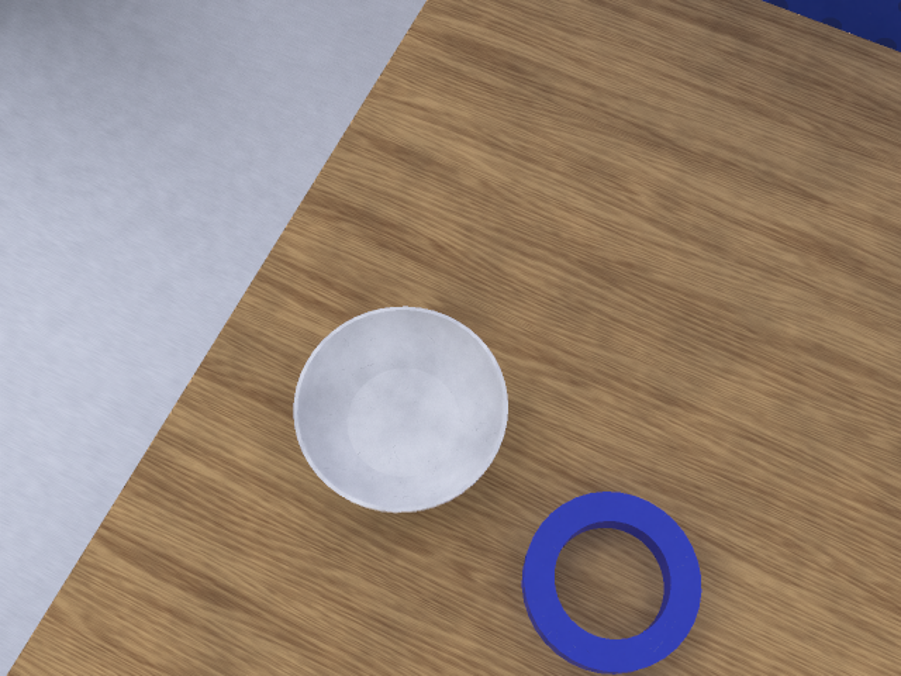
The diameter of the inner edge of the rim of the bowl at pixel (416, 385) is 5.5 inches.
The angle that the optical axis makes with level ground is 68 degrees.
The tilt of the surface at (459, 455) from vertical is 57 degrees.
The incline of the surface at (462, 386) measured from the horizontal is 33 degrees.
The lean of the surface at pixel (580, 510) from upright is 90 degrees.
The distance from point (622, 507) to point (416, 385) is 6.6 inches.
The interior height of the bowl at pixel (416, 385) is 1.5 inches.
